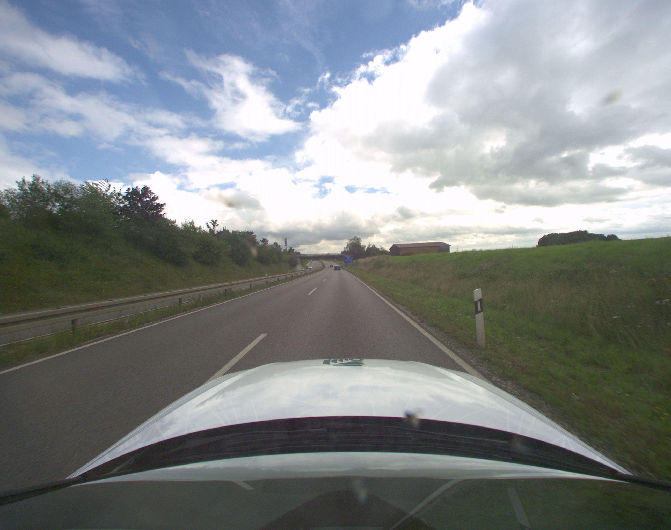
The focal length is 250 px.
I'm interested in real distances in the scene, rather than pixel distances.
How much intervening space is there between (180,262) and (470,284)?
37.0 m

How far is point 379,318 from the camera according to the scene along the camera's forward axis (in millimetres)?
7079

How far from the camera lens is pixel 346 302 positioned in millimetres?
10233

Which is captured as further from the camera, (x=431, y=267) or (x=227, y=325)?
(x=431, y=267)

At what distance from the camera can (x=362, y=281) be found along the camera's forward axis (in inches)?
903

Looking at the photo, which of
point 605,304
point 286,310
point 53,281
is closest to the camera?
point 605,304

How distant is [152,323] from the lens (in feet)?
23.4

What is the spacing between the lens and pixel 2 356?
182 inches

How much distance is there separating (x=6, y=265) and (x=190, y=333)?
72.0 feet

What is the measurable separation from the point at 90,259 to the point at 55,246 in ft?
10.4

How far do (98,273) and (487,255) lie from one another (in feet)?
104

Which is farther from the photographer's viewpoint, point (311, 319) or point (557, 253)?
point (557, 253)

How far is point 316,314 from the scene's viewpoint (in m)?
7.89

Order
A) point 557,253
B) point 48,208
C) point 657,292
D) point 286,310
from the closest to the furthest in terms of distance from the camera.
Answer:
point 657,292 < point 286,310 < point 557,253 < point 48,208

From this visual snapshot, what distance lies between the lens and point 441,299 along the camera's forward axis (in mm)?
11697

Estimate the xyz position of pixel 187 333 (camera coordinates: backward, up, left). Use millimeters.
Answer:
(-5966, -1649, 3620)

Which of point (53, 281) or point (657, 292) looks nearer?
point (657, 292)

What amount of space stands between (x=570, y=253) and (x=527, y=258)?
1878mm

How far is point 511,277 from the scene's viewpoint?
10671 millimetres

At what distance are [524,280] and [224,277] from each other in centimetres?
4247

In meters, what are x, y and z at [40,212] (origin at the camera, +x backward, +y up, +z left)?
(-23.42, 4.65, 27.93)

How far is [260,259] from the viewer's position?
7557 cm

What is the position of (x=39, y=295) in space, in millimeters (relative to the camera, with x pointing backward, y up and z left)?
(-16507, -2094, 19783)
